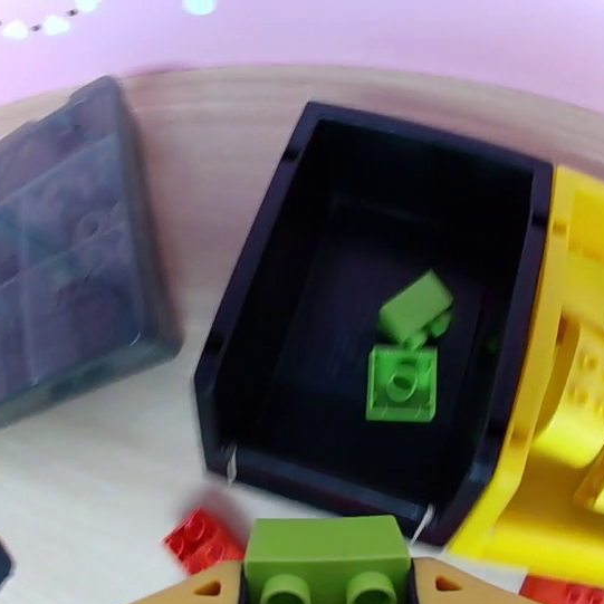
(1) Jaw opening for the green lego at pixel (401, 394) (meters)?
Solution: About 0.032 m across.
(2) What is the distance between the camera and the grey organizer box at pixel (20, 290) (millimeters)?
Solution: I'd estimate 221 mm.
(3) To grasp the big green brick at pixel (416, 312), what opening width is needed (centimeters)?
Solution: roughly 3.6 cm
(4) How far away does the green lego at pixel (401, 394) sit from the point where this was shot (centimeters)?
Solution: 22.3 cm or so.
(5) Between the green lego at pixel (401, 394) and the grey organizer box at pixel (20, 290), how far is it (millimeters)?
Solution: Roughly 214 mm in a straight line.
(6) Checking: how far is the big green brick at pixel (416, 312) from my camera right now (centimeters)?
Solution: I'd estimate 21.9 cm.
